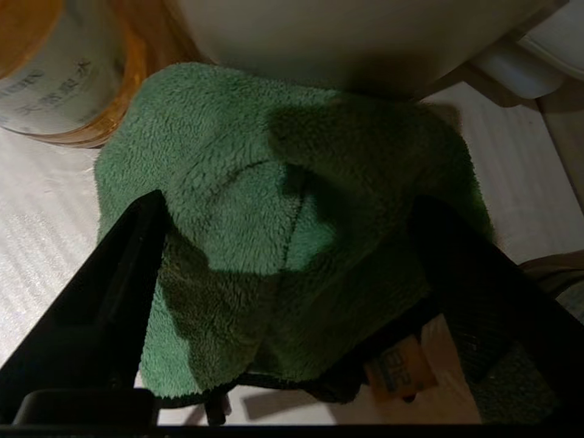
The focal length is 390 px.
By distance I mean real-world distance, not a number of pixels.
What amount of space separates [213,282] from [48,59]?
0.079 meters

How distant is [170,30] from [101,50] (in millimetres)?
46

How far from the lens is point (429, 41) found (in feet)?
0.338

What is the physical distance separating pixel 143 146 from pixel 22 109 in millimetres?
41

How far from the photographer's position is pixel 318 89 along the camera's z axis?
11.6 centimetres

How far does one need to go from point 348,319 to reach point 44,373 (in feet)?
0.315

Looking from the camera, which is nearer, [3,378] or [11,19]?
[3,378]

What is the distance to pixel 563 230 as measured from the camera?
206 millimetres

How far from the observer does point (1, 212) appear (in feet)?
0.598

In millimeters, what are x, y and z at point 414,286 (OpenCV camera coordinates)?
(41, 23, 137)

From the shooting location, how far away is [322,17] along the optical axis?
0.090 metres

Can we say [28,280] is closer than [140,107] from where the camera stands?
No

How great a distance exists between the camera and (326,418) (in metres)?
0.201

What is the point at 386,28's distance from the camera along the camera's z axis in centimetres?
9.4

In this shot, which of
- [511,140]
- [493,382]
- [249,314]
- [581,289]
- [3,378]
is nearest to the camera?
[3,378]

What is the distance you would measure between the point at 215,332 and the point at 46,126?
9.4cm

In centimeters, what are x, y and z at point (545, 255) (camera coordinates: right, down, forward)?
(12.6, 1.8, 20.4)

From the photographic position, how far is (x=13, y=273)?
0.183 metres

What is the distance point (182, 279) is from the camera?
0.118 metres

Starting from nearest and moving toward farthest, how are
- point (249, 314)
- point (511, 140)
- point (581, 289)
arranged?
point (249, 314) < point (581, 289) < point (511, 140)

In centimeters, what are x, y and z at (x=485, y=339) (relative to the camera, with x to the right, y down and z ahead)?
(4.1, 2.6, 8.7)

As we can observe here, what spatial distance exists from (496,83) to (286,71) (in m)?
0.135

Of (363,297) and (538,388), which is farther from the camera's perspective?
(363,297)
